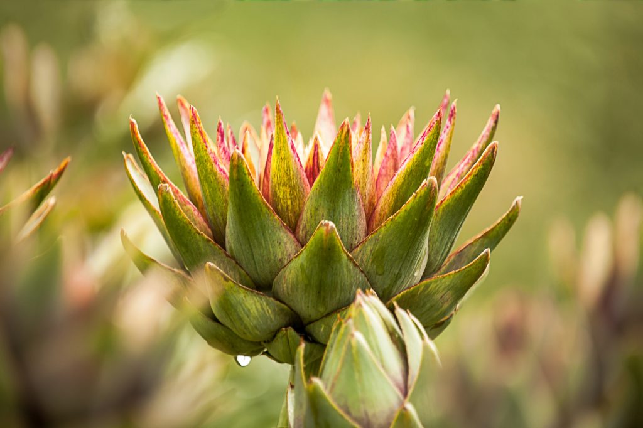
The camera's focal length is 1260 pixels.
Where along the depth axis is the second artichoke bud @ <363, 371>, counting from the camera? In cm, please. 33.3 cm.
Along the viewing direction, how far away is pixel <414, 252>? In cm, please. 35.2 cm.
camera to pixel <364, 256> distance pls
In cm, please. 35.2 cm.
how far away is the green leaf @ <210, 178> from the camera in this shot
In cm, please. 35.8 cm.
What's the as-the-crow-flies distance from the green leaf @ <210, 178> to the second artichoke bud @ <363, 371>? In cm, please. 7.1 cm.
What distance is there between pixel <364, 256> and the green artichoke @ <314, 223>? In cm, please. 1.7 cm.
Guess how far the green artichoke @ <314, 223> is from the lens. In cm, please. 35.3 cm.
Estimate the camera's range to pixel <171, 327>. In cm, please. 40.4 cm.
